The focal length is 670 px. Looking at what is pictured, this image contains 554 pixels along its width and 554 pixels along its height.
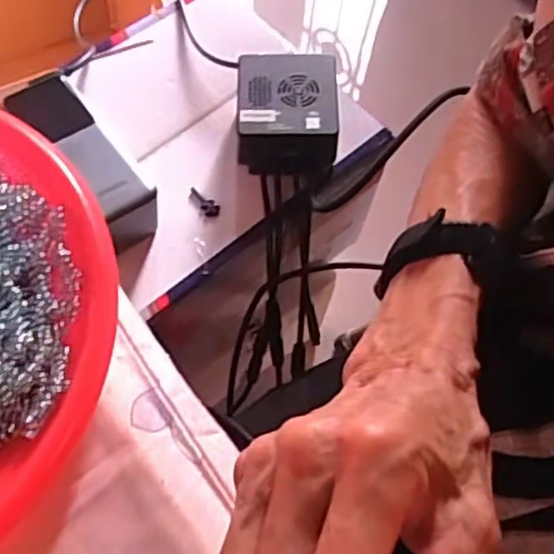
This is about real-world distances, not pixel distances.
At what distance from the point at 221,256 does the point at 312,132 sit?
0.110 m

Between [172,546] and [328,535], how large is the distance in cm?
9.0

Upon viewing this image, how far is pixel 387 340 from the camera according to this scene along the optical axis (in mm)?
285

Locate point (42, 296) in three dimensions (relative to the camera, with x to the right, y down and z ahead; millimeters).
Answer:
(-99, 8, 279)

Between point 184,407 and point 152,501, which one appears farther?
point 184,407

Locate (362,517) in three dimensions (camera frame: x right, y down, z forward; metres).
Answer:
(0.023, 0.066, 0.185)

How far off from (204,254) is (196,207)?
39mm

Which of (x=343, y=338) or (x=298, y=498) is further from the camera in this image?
(x=343, y=338)

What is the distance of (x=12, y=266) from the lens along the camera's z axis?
0.281m

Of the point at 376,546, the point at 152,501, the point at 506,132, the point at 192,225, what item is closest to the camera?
the point at 376,546

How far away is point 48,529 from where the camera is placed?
254 millimetres

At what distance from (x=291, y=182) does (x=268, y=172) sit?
22 millimetres

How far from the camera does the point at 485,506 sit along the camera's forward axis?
211mm

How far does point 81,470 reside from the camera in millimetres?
264

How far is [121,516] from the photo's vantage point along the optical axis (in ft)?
0.839

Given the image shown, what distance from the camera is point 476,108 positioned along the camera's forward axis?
368 millimetres

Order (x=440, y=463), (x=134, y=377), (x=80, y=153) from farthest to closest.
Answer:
1. (x=80, y=153)
2. (x=134, y=377)
3. (x=440, y=463)

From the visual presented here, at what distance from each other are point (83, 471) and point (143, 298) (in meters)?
0.208

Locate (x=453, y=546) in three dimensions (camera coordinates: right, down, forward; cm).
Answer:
(5.2, 8.0, 20.4)

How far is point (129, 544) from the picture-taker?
251mm

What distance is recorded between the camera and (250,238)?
49.6 cm
